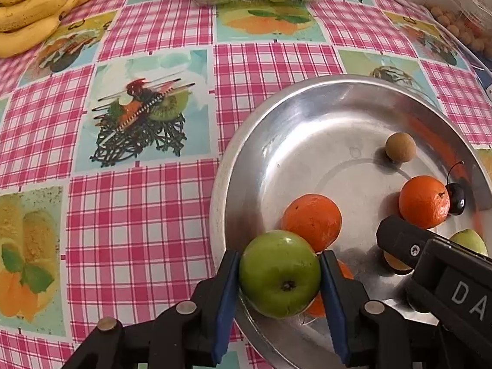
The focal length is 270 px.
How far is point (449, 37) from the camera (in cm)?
33.4
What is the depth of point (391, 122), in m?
0.215
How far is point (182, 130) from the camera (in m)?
0.191
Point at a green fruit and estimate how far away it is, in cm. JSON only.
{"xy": [279, 264], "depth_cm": 10.2}
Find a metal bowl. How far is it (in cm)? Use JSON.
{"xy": [320, 134], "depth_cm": 20.3}
